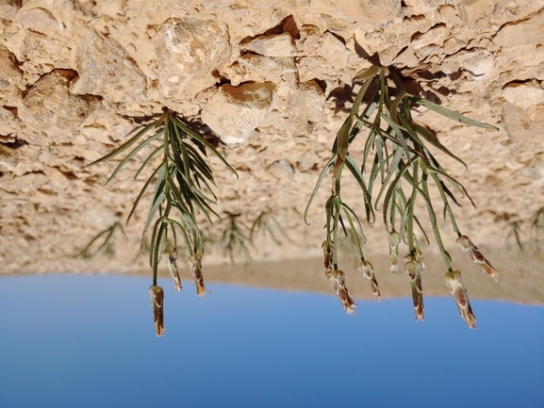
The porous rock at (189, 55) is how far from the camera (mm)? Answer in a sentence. The depth of the porous rock at (189, 55) is 180 millimeters.
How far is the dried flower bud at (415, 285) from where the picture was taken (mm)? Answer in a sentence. Along the camera's viewing axis, the dried flower bud at (415, 285) is 166 millimeters out.
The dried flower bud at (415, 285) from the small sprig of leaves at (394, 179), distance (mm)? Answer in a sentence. The vector from the dried flower bud at (415, 285) to the small sprig of leaves at (394, 179) has a length of 38 millimeters.
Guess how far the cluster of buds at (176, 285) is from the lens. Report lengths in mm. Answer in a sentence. The scene depth at the cluster of buds at (176, 285) is 188 millimeters.
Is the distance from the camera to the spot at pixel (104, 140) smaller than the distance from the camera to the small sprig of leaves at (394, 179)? Nope
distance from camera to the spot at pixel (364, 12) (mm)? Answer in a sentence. The estimated depth of the spot at pixel (364, 12) from the camera is 173 millimeters.
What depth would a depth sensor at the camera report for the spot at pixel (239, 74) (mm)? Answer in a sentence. In this image, the depth of the spot at pixel (239, 74) is roughly 196 millimeters.
